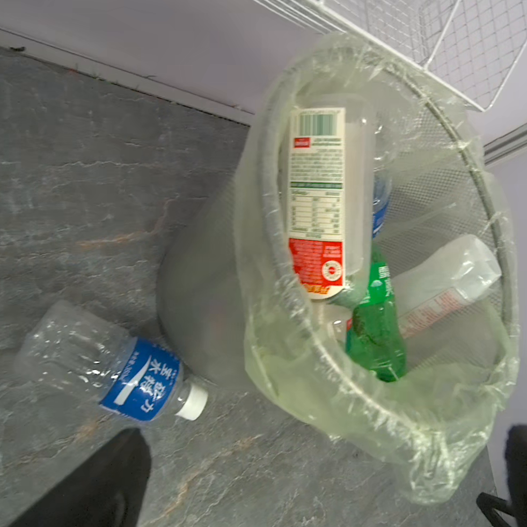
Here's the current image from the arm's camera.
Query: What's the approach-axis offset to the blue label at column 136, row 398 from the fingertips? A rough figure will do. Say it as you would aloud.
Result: Seventeen centimetres.
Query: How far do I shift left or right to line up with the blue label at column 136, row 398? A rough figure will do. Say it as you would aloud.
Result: Sixteen centimetres to the left.
